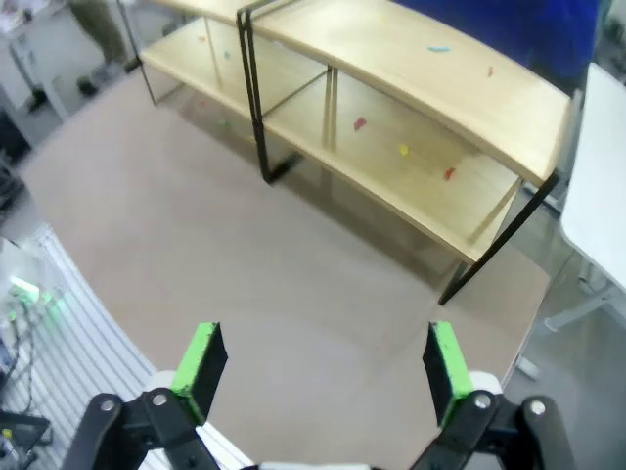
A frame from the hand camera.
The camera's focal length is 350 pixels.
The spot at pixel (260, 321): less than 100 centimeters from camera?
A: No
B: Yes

B: Yes

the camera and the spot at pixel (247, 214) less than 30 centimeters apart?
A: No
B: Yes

A: No

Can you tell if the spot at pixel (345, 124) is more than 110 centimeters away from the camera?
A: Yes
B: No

B: No

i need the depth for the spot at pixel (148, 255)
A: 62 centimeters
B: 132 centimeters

A: 62 centimeters

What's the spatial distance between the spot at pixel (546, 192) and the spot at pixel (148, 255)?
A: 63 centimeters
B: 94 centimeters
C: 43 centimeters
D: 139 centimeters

A: 63 centimeters

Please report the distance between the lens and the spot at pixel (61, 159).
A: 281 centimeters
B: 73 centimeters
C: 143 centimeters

B: 73 centimeters

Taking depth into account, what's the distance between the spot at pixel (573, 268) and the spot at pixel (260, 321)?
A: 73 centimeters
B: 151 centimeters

B: 151 centimeters

